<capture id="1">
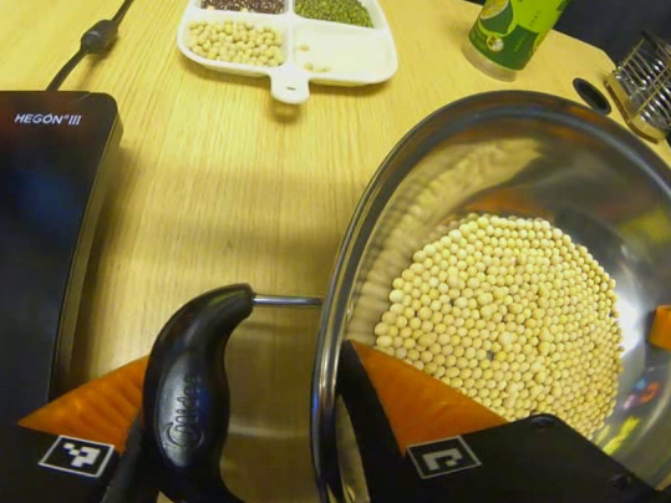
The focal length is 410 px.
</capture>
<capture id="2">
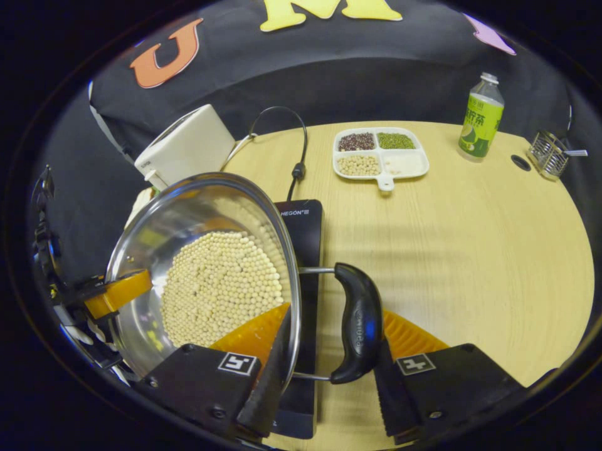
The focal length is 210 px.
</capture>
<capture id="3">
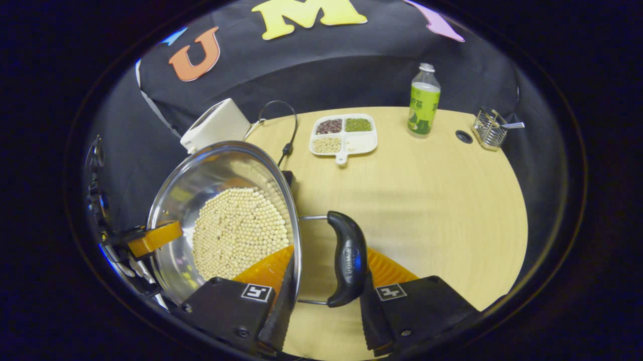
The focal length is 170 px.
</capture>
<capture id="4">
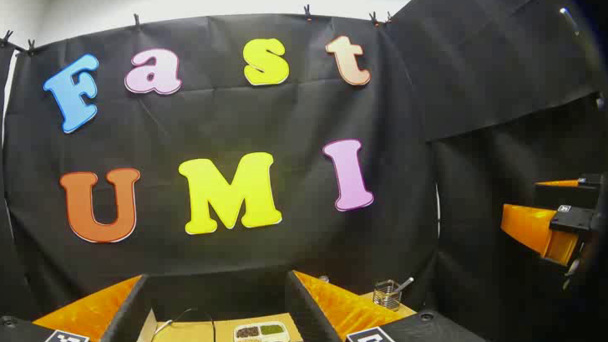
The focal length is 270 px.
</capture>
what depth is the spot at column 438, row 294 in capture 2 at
The spot at column 438, row 294 in capture 2 appears at a camera distance of 6.9 inches.
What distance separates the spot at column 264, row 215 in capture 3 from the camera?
Looking through the camera, the spot at column 264, row 215 in capture 3 is about 7.5 inches away.
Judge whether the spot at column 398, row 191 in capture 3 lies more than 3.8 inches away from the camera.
Yes
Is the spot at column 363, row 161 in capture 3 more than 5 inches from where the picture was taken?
Yes
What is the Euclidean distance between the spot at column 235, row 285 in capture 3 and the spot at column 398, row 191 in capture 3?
The segment joining the spot at column 235, row 285 in capture 3 and the spot at column 398, row 191 in capture 3 has a length of 8.7 inches.
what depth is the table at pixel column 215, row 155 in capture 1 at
The camera depth at the table at pixel column 215, row 155 in capture 1 is 8.1 inches.
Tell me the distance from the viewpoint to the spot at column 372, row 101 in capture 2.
The depth of the spot at column 372, row 101 in capture 2 is 17.4 inches.
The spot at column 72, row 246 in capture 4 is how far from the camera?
In camera coordinates, the spot at column 72, row 246 in capture 4 has a depth of 25.8 inches.
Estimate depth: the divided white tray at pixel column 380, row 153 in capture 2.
From where the picture was taken, the divided white tray at pixel column 380, row 153 in capture 2 is about 11.8 inches away.
